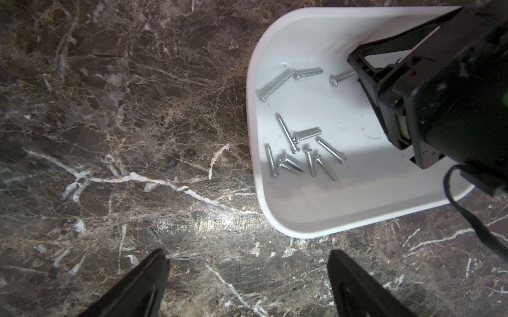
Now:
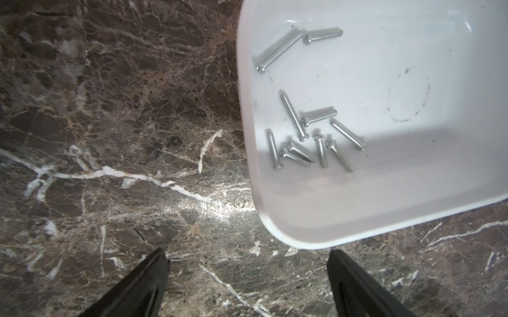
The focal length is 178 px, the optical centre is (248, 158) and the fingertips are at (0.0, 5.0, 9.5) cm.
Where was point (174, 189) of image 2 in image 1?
[187, 193]
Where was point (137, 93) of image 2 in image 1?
[163, 114]
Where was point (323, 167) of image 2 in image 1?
[312, 175]
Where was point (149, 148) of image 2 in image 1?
[169, 157]
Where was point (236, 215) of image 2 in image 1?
[239, 217]
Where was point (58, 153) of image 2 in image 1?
[95, 160]
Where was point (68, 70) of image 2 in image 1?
[112, 96]
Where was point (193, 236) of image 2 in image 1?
[201, 236]
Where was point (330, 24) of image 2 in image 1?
[313, 65]
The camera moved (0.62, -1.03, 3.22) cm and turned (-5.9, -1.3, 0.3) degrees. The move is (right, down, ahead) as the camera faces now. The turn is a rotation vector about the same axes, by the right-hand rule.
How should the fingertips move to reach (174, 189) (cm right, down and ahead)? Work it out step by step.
Same point in image 1: (187, 193)
Lens distortion: small
Corrected for the turn = (187, 193) rotated by (5.9, 1.3, -0.3) degrees = (192, 174)
Shift in x = 192 - 174 = 18 px
Pixels from centre = 192 - 248 = -56 px
Depth = (focal length × move right - pixels from centre × move ahead) / shift = (178 × 0.62 - (-56) × 3.22) / 18 = (110.36 - (-180.32)) / 18 = 290.68 / 18 = 16.1 cm
Right of the camera ≈ -6.7 cm
Down from the camera ≈ 2.6 cm
From the fingertips = (right, down, depth) - fingertips = (-6.7, 2.6, 16.1) - (0.0, 5.0, 9.5) = (-6.7, -2.4, 6.6) cm
Between the fingers? no
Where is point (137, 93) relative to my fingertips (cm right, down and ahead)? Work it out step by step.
Same point in image 1: (163, 114)
Lens distortion: small
Corrected for the turn = (163, 114) rotated by (5.9, 1.3, -0.3) degrees = (165, 95)
Shift in x = 165 - 137 = 28 px
Pixels from centre = 165 - 248 = -83 px
Depth = (focal length × move right - pixels from centre × move ahead) / shift = (178 × 0.62 - (-83) × 3.22) / 28 = (110.36 - (-267.26)) / 28 = 377.62 / 28 = 13.5 cm
Right of the camera ≈ -8.4 cm
Down from the camera ≈ -4.6 cm
From the fingertips = (right, down, depth) - fingertips = (-8.4, -4.6, 13.5) - (0.0, 5.0, 9.5) = (-8.4, -9.6, 4.0) cm
Between the fingers? no
